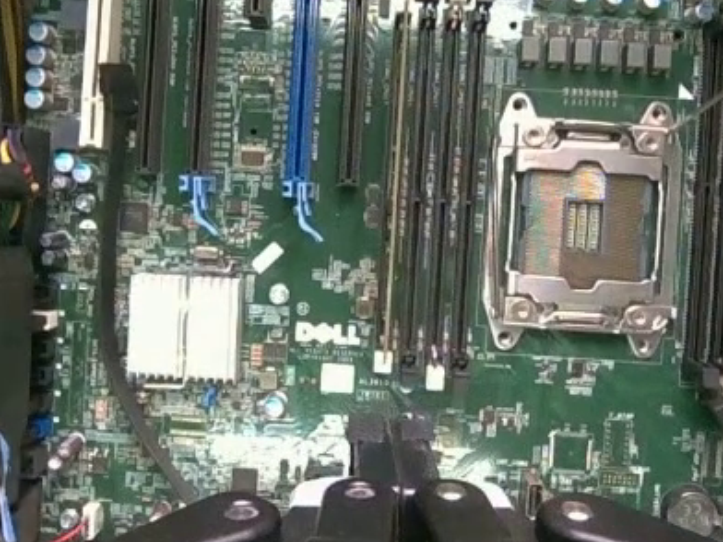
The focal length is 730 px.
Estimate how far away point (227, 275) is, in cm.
30.0
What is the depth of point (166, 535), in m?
0.092
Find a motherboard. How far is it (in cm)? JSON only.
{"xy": [432, 190], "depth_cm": 29.5}
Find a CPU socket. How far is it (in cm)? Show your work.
Position in the image: (583, 200)
Edge pixels: (576, 331), (588, 121)
Size in pixels = sqrt((588 - 576)**2 + (331 - 121)**2) = 210 px
Actual size ~ 8.4 cm
Depth = focal length * actual size / size in pixels = 730 * 8.4 / 210 = 29.2 cm
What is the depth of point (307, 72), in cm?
28.8
